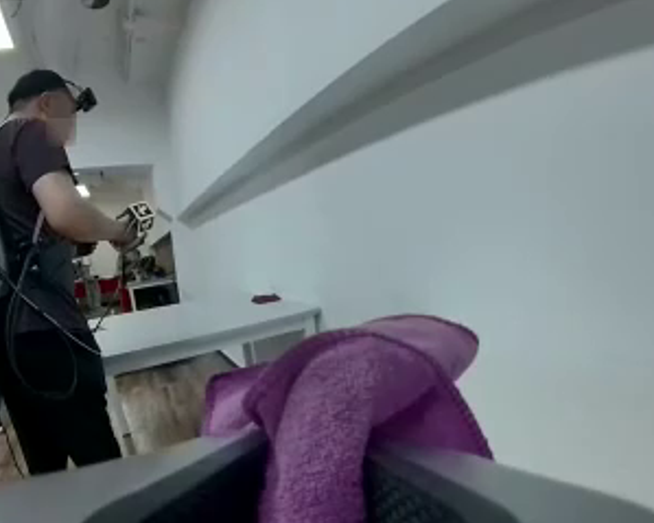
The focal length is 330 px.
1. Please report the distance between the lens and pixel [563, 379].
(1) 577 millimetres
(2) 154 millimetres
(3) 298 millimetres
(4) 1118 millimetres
1
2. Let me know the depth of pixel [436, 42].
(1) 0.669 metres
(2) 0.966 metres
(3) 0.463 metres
1
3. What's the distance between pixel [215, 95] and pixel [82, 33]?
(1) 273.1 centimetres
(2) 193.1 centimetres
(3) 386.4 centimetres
2
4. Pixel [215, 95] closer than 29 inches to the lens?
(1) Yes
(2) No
2
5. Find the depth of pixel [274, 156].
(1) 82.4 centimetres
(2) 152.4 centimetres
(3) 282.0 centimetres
2
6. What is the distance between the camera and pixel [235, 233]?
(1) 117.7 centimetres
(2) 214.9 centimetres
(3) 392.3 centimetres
2
